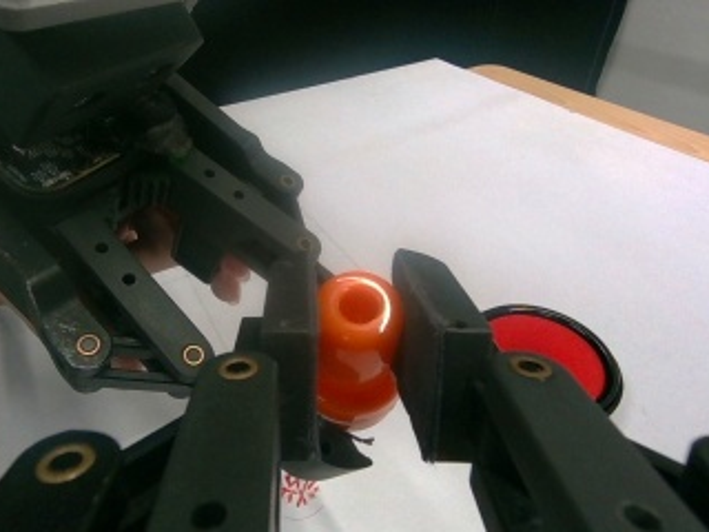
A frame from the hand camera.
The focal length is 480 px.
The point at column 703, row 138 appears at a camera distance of 0.47 m.
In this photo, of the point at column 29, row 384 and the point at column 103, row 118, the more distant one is the point at column 29, row 384.
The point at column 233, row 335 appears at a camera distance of 0.25 m.
